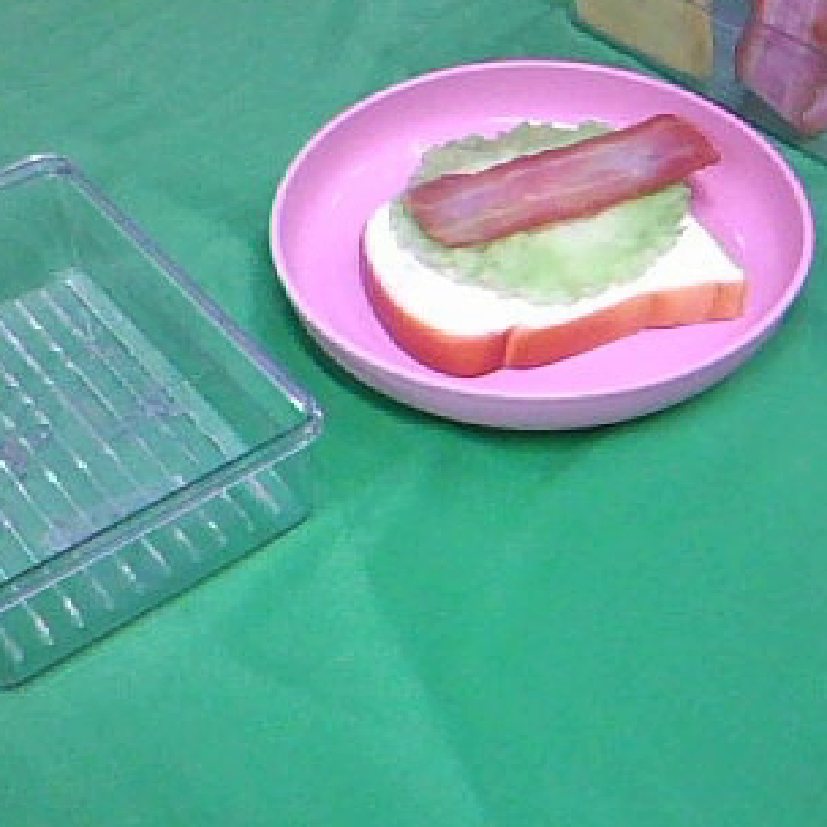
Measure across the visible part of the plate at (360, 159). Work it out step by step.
Real size ≈ 20.7 cm
Opposite edges: (270, 244), (812, 244)
Apparent size = 812 - 270 = 542 px
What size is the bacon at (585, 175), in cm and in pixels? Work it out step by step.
Real size ≈ 12.9 cm
Opposite edges: (414, 223), (710, 141)
Apparent size = sqrt((710 - 414)^2 + (223 - 141)^2) = 307 px
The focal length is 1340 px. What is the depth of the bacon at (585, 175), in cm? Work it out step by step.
Distance from the camera = focal length * real size / apparent size = 1340 * 12.9 / 307 = 56.3 cm
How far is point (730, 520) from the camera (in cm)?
46.2
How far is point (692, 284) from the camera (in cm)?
50.8
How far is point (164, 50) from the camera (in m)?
0.67
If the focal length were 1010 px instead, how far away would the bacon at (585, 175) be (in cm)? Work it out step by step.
Distance from the camera = focal length * real size / apparent size = 1010 * 12.9 / 307 = 42.4 cm
